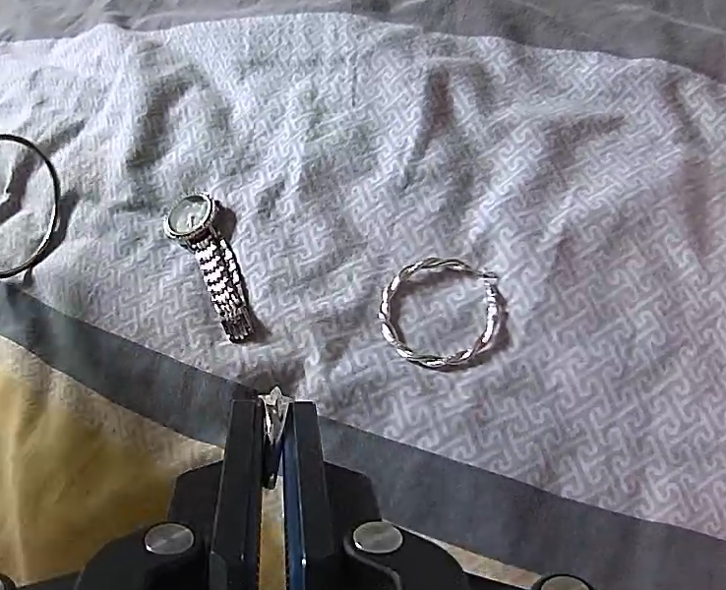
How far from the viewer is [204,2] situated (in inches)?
12.82

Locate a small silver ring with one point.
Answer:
(273, 407)

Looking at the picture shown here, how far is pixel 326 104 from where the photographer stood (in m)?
0.26

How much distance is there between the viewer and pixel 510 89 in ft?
0.80

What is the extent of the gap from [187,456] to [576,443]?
4.89 inches

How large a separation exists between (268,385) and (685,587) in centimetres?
14.8

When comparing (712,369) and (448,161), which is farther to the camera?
(448,161)

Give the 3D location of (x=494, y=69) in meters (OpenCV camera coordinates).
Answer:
(0.060, -0.097, 0.248)

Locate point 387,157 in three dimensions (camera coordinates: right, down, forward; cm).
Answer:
(1.0, -5.4, 23.5)

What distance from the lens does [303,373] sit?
19.8 cm

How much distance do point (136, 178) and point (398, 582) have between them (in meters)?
0.23

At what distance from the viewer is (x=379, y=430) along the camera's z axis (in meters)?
0.18

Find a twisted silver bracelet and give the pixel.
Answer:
(444, 311)

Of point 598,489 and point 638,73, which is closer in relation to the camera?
point 598,489

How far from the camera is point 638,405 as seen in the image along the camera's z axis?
17.2cm

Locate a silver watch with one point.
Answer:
[214, 265]

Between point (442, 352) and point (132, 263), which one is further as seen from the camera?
point (132, 263)

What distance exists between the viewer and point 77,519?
0.596 ft

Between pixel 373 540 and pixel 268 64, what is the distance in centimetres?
25.1

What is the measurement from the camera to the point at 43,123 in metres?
0.30
